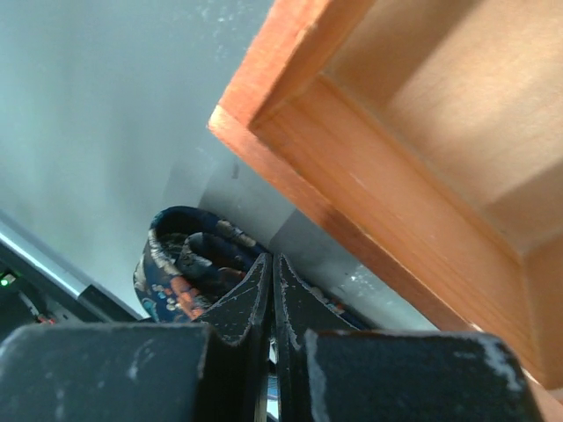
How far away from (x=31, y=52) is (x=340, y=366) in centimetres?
17.9

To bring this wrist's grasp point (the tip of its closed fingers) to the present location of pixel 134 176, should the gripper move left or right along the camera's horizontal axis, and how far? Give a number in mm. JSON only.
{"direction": "left", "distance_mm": 66}

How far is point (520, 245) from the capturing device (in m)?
0.102

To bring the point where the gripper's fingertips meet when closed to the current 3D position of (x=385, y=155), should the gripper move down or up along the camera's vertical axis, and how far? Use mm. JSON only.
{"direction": "up", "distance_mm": 35}

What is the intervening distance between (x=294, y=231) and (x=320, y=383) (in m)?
0.111

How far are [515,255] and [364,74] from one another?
0.227 feet

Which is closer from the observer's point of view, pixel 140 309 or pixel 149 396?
pixel 149 396

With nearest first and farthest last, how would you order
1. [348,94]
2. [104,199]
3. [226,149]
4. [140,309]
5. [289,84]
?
[289,84], [348,94], [226,149], [104,199], [140,309]

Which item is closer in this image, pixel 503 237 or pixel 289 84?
pixel 289 84

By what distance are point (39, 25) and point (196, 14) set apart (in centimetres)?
7.5

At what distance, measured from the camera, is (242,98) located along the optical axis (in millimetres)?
61

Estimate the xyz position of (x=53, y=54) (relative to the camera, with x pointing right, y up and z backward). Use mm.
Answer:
(-94, 66, -141)

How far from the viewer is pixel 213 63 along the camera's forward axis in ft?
0.375

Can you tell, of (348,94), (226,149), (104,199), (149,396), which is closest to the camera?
(149,396)

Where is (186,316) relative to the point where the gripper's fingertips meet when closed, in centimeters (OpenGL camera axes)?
(-3.3, -2.0, 1.6)

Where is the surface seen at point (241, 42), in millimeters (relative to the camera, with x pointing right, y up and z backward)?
(-12, 53, -106)

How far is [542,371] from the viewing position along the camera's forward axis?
0.073 m

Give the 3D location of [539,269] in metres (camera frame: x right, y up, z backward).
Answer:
(0.071, -0.015, -0.094)

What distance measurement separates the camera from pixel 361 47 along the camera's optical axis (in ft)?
0.296

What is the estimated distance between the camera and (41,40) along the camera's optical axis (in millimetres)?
138

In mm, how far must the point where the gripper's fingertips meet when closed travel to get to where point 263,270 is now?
31

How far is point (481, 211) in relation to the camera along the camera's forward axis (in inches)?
4.00

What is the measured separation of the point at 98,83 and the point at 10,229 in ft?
0.610

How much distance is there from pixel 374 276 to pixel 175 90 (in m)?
0.104

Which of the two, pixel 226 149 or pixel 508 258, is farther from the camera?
pixel 226 149

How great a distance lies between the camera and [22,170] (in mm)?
200

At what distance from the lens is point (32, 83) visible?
15.5 cm
